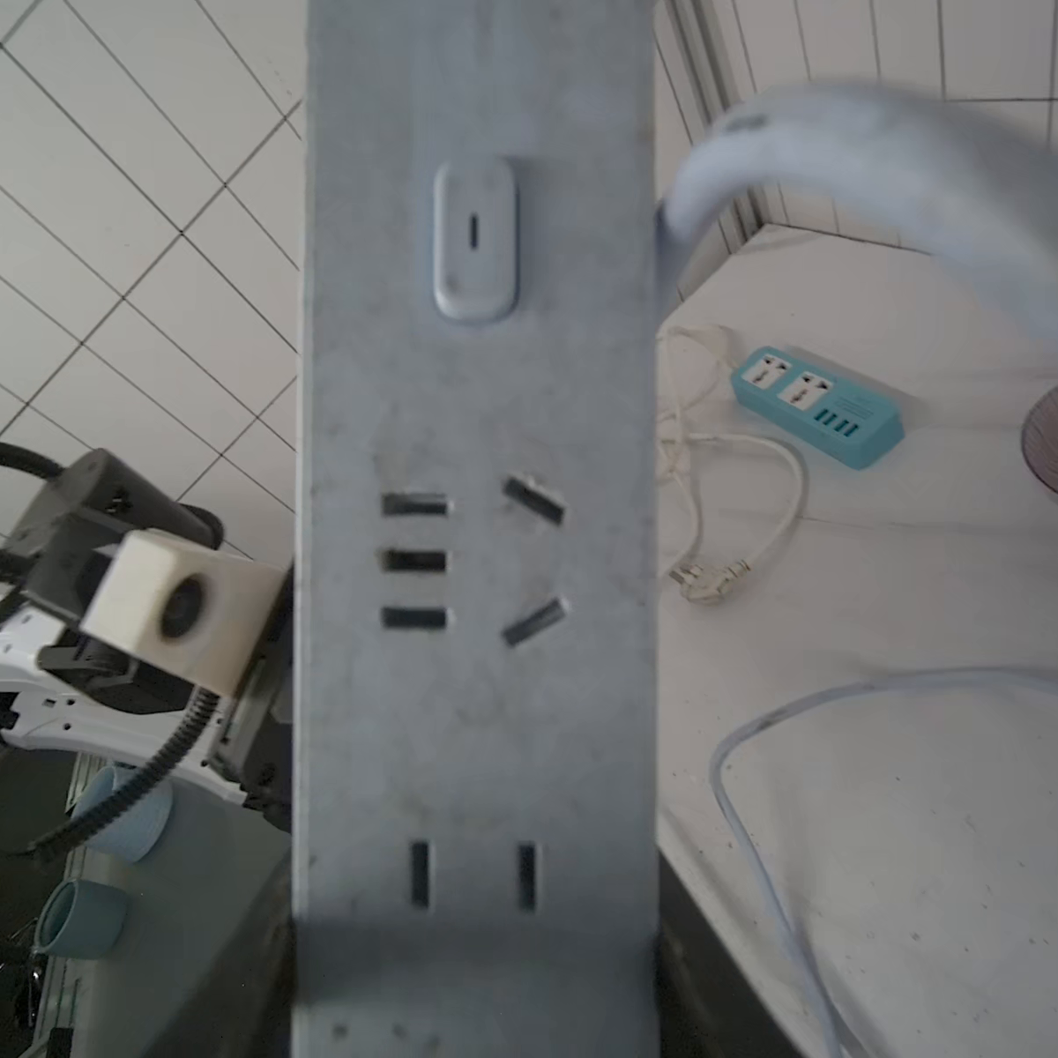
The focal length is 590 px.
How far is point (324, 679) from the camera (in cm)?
7.8
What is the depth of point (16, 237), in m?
0.533
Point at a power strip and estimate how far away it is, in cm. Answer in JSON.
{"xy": [824, 409], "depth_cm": 51.4}
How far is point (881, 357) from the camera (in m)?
0.545
